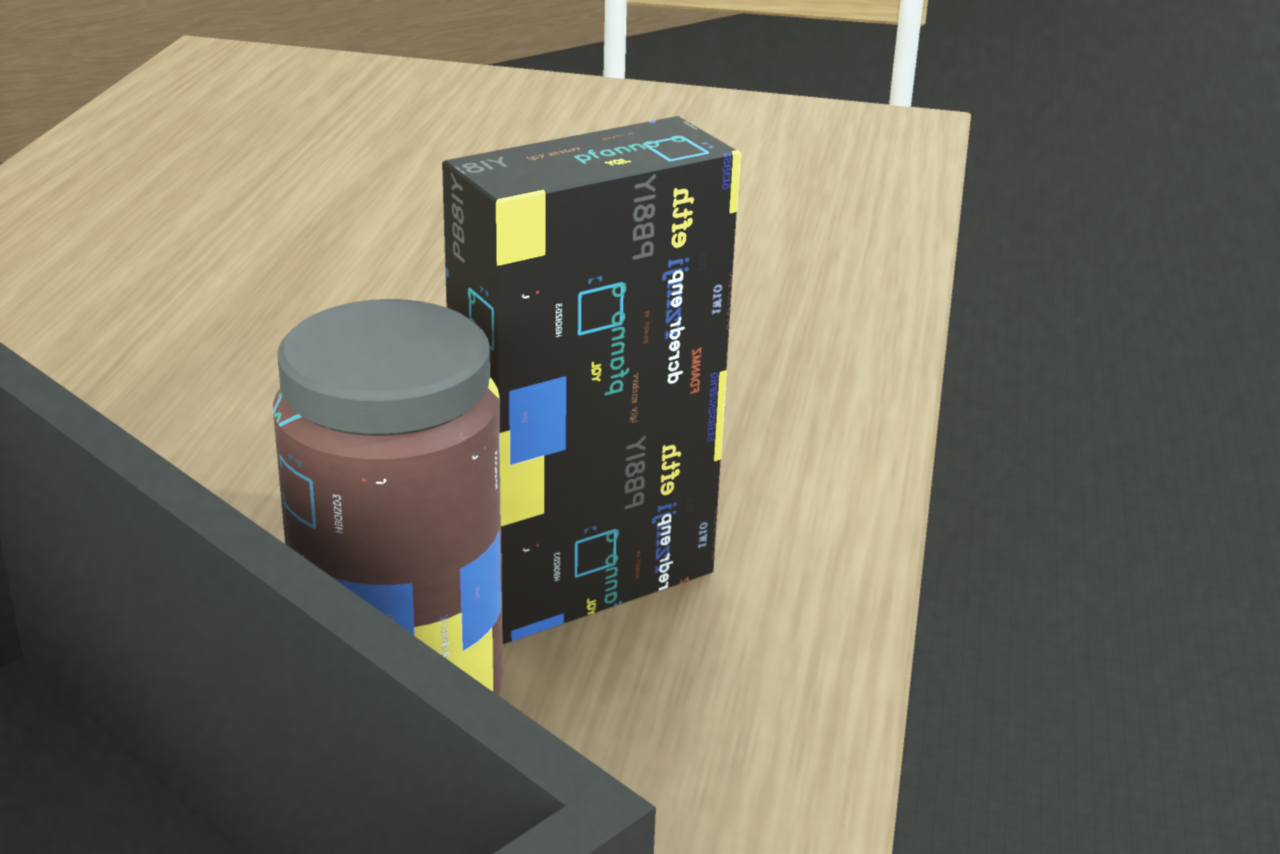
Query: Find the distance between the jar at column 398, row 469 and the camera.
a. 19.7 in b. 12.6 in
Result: a
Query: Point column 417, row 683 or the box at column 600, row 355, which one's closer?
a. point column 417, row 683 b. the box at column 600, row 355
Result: a
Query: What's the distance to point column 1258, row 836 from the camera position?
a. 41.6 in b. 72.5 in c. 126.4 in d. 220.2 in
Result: b
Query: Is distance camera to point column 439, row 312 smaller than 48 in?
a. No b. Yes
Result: b
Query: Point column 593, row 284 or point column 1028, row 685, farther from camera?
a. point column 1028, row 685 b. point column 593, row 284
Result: a
